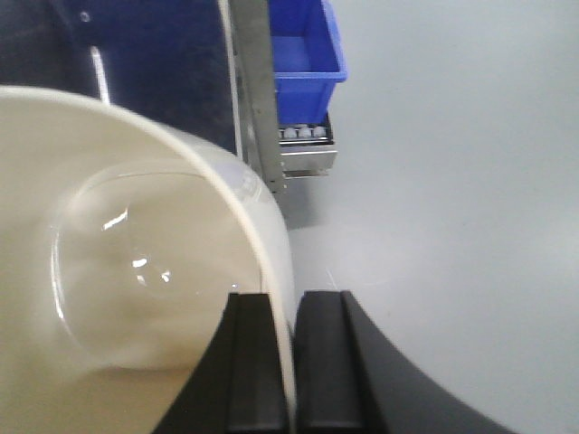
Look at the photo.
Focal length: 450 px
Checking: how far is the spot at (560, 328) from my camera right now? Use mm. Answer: 1101
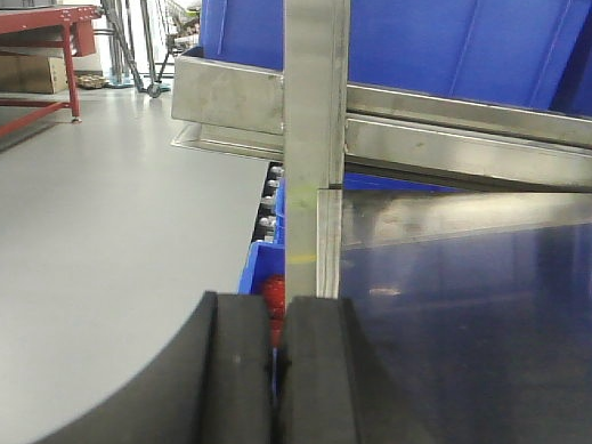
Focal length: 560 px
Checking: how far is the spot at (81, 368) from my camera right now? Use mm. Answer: 1382
